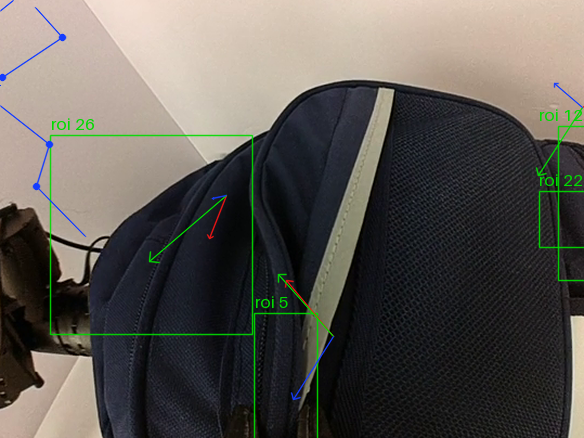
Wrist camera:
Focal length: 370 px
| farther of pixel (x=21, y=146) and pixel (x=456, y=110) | pixel (x=21, y=146) |
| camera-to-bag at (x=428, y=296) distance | 13.6 centimetres |
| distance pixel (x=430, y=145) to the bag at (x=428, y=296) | 8.0 centimetres |
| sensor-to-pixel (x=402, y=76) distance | 38.3 centimetres |
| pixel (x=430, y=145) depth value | 17.7 centimetres |
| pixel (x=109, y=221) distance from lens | 59.1 centimetres |
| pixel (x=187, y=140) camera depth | 70.7 centimetres |
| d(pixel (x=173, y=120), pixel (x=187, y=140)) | 5.1 centimetres |
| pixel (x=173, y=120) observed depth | 67.4 centimetres |
